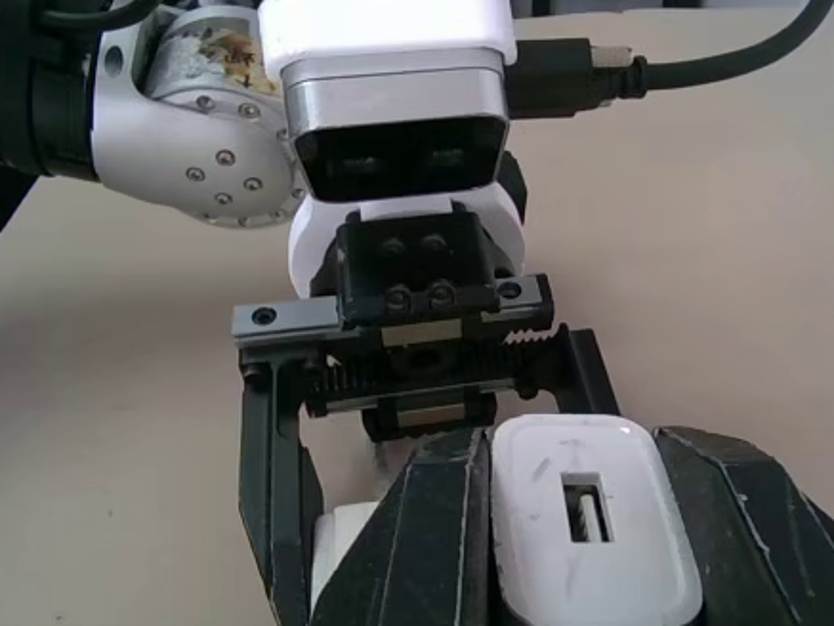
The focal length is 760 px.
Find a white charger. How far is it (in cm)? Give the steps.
Pixel: (586, 562)
Endpoints: (497, 612), (700, 611)
Size in pixels = √((700 − 497)² + (612 − 611)²) = 203 px
True size ≈ 2.0 cm
Depth = focal length × true size / size in pixels = 760 × 2.0 / 203 = 7.5 cm
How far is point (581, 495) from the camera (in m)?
0.091
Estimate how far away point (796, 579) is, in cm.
6.4
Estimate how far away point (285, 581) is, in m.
0.145
